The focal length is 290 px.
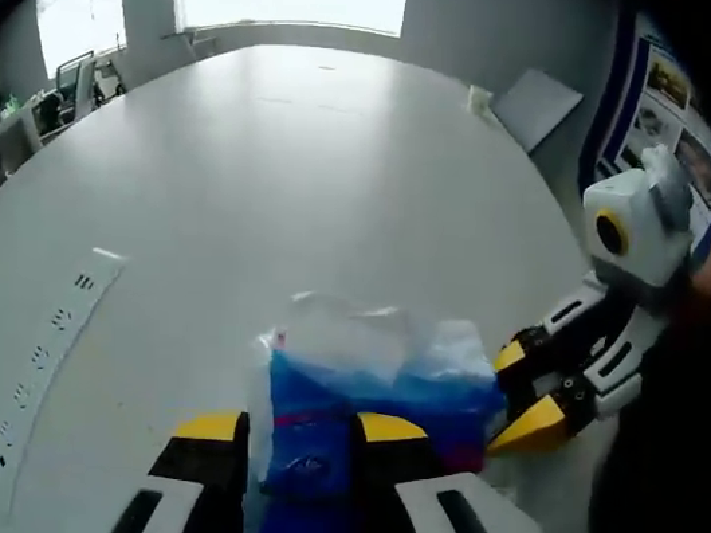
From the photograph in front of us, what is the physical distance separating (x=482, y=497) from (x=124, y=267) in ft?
0.983

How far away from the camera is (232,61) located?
73.2 centimetres

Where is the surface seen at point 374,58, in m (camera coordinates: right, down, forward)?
(0.109, -0.801, 0.887)

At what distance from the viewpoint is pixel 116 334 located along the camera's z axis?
0.540 ft

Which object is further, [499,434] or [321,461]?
[499,434]

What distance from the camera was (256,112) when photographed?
1.383 feet

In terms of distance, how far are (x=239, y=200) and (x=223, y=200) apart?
0.060 feet

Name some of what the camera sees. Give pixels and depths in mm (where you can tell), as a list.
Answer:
- big white oval table [247, 195]: 278 mm
- long white power strip [47, 356]

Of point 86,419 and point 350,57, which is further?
point 350,57

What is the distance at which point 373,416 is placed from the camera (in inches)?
3.86

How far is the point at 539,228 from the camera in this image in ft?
1.078

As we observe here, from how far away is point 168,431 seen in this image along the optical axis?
13.4 centimetres

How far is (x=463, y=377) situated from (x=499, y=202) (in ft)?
0.947

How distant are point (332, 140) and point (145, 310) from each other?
1.037ft

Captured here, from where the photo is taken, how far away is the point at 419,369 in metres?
0.140

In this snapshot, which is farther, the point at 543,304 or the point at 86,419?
the point at 543,304

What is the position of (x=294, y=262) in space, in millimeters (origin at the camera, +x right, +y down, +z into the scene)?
(-51, -3, 232)

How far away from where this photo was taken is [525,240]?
303 millimetres
